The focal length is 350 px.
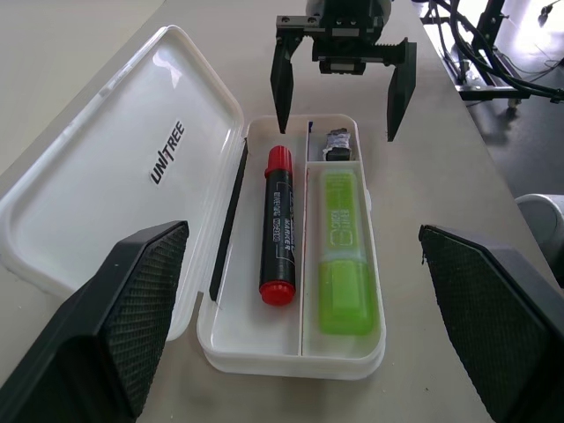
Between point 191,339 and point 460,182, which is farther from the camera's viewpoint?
point 460,182

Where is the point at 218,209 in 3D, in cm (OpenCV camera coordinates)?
(-3.7, -0.3, 20.7)

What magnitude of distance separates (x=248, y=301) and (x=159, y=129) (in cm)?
10.1

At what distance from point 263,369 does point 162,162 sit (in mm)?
111

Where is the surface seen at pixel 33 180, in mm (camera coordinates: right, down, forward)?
(-84, -12, 117)

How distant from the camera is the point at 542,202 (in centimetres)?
26.6

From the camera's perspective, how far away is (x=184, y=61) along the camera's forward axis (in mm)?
221

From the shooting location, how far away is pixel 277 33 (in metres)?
0.24

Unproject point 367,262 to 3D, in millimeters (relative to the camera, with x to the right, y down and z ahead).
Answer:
(46, 25, 183)

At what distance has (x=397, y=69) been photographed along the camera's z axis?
23.8 centimetres

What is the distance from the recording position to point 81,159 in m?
0.14

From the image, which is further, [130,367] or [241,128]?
[241,128]

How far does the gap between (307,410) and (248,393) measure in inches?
1.04

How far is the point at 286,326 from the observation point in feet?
0.55

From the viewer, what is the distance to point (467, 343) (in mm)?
76

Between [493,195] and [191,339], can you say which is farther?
[493,195]

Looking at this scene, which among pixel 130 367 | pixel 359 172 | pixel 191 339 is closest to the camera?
pixel 130 367

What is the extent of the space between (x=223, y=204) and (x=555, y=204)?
25.1 cm

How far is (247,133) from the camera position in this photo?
0.864 ft

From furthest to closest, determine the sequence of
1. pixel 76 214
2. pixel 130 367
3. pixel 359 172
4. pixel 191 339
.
pixel 359 172 > pixel 191 339 > pixel 76 214 > pixel 130 367

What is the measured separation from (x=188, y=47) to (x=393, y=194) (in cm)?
16.6

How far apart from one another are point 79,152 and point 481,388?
5.92 inches

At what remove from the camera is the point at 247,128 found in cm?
28.3
